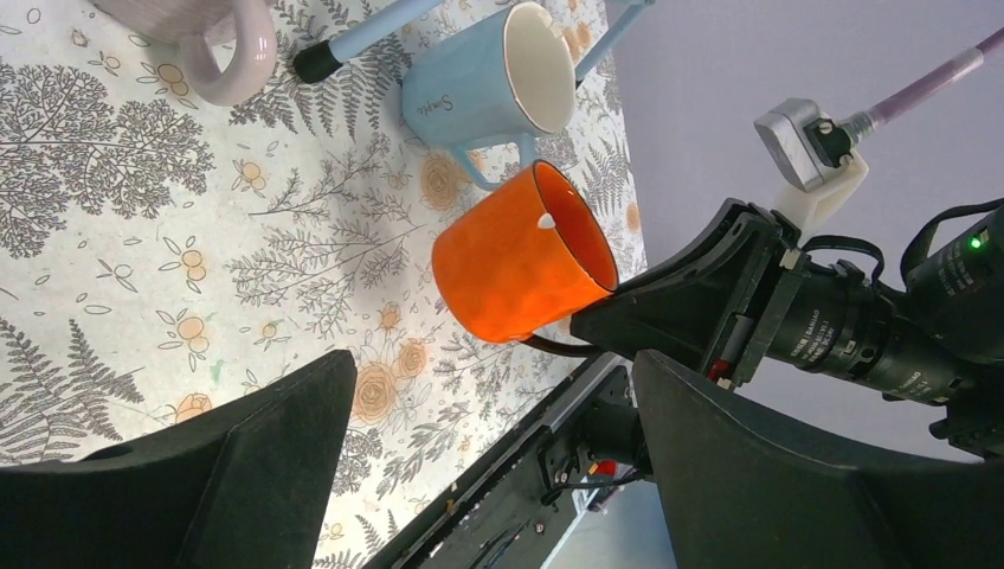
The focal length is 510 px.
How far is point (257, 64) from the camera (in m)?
0.226
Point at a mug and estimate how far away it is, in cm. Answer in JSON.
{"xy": [489, 83], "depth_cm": 31.4}
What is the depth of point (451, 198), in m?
0.424
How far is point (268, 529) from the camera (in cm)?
9.3
